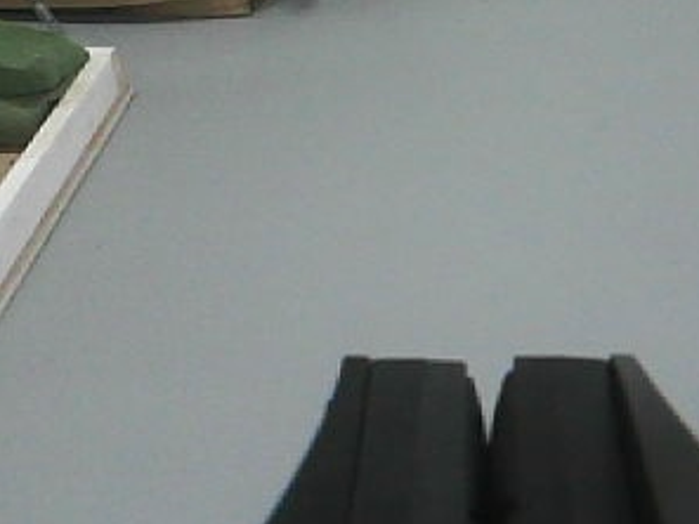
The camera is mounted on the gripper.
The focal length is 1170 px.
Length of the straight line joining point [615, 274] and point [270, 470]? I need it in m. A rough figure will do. ~0.5 meters
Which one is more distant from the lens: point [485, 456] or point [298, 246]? point [298, 246]
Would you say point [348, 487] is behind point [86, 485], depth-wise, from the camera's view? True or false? false
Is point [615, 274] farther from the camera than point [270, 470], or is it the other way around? point [615, 274]
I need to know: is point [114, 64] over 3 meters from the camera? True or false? false
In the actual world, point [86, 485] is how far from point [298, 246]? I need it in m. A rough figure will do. ~0.5 meters
